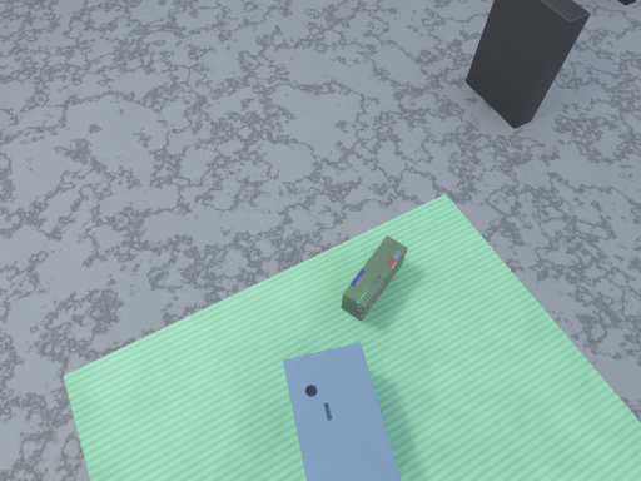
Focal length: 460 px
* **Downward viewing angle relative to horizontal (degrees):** 59°
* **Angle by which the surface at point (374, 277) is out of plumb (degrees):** 89°
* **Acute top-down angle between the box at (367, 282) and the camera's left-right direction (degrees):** 54°
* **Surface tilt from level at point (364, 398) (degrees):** 0°
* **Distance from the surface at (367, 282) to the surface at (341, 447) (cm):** 19.4 cm
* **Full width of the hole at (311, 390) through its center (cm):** 1.2 cm
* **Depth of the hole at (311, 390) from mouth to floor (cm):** 1.5 cm
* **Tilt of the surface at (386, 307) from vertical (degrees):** 90°
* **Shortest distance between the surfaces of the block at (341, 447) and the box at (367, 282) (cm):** 5.2 cm
